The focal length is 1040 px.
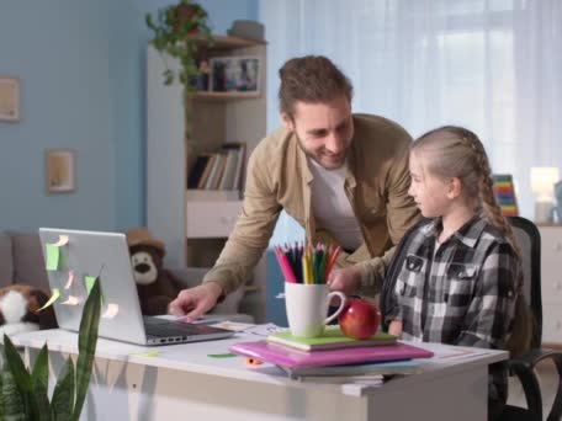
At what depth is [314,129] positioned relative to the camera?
98.7 inches

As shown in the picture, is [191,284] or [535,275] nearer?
[535,275]

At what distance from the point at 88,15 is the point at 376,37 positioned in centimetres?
175

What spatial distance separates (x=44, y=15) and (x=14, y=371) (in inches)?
128

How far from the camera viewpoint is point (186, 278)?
4959 millimetres

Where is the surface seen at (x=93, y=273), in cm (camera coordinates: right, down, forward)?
(-38, 13, 210)

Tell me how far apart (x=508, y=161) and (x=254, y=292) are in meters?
1.58

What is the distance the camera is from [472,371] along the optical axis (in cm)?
191

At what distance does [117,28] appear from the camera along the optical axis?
214 inches

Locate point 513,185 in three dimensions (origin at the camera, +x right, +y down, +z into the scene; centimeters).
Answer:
(124, -13, 555)

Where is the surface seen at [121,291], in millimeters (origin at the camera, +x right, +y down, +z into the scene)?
(-312, 158, 2027)

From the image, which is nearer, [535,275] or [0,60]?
[535,275]

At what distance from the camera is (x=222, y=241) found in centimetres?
580

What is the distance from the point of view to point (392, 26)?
19.8 ft

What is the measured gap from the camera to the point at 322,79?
2.49m

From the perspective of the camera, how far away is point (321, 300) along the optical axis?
1812mm

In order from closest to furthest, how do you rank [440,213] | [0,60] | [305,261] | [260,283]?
[305,261]
[440,213]
[0,60]
[260,283]

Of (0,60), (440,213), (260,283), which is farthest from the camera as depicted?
(260,283)

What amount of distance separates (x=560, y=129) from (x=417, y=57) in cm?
91

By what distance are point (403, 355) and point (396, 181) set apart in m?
1.05

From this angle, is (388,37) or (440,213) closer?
(440,213)

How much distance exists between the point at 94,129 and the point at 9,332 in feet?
5.56

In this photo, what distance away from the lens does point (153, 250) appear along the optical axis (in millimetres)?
4863
